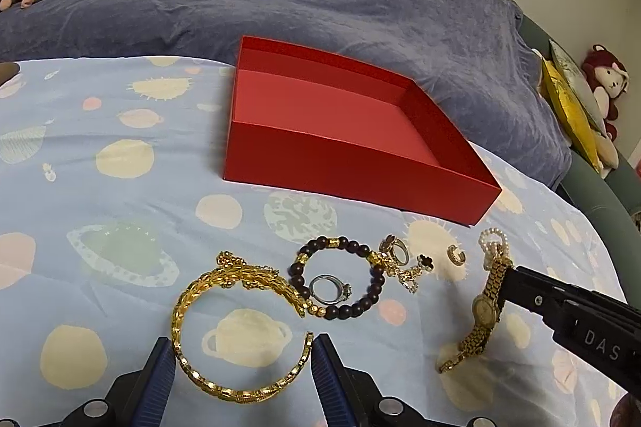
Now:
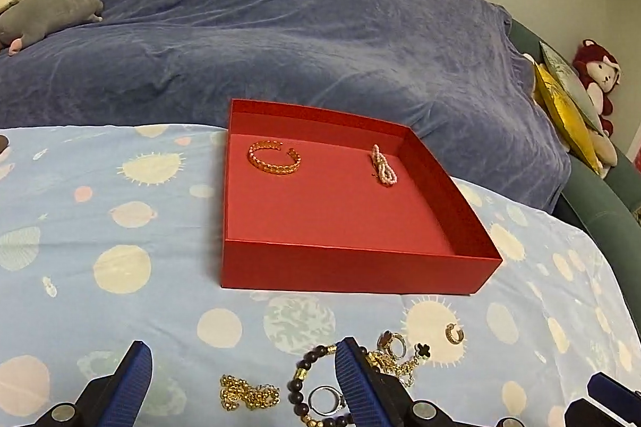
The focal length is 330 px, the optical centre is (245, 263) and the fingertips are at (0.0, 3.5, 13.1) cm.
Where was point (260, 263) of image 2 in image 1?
[265, 151]
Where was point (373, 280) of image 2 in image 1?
[375, 188]
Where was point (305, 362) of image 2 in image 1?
[306, 248]
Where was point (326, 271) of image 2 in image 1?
[330, 170]
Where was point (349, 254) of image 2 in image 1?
[353, 151]
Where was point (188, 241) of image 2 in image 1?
[193, 140]
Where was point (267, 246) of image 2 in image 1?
[273, 132]
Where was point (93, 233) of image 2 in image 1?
[99, 129]
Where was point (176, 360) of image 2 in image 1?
[171, 235]
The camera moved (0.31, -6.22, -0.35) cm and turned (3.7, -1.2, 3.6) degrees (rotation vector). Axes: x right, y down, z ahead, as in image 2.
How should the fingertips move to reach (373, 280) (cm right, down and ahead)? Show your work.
Same point in image 1: (375, 188)
Lens distortion: too large to triangulate
Estimated depth: about 23.5 cm
Right of the camera: about 9.6 cm
Down from the camera: about 1.2 cm
Offset = (right, down, depth) - fingertips = (9.6, 1.2, 23.5) - (0.0, 3.5, 13.1) = (9.6, -2.3, 10.4) cm
Between the fingers? no
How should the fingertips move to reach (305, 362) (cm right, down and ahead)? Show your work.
Same point in image 1: (306, 248)
Lens distortion: small
Corrected for the turn = (306, 248) rotated by (-3.7, 1.2, -3.6) degrees = (313, 265)
Parallax in y = 265 - 362 = -97 px
Pixels from centre = 265 - 263 = 2 px
Depth = (focal length * move down - pixels from centre * move ahead) / parallax = (330 * (-6.22) - 2 * (-0.35)) / (-97) = (-2052.6 - (-0.7)) / (-97) = -2051.9 / (-97) = 21.2 cm
Right of the camera: about 4.0 cm
Down from the camera: about 6.6 cm
Offset = (right, down, depth) - fingertips = (4.0, 6.6, 21.2) - (0.0, 3.5, 13.1) = (4.0, 3.1, 8.1) cm
Between the fingers? no
